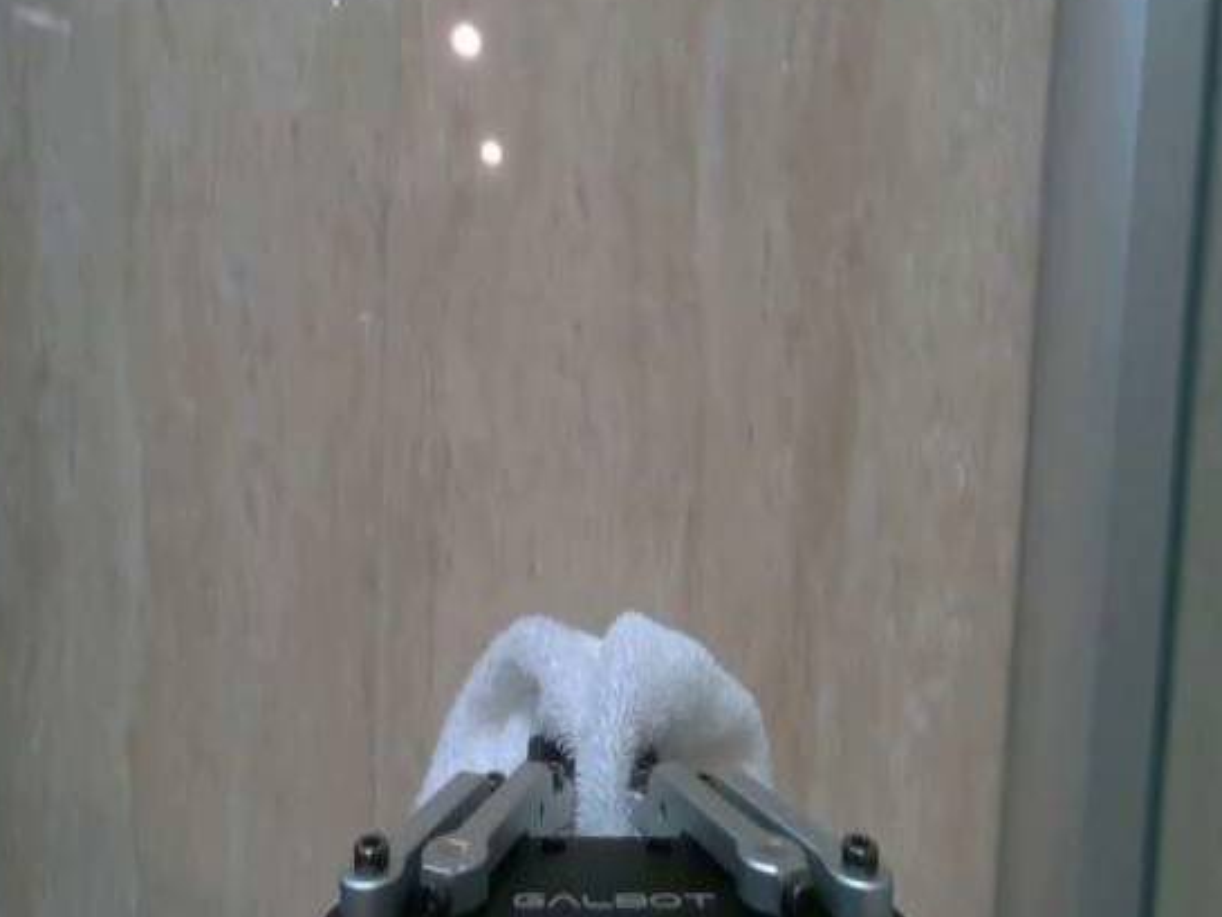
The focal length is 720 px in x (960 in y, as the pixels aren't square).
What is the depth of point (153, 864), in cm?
29.4
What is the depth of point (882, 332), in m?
0.284
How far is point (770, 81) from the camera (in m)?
0.279
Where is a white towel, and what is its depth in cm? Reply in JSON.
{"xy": [637, 689], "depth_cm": 18.1}
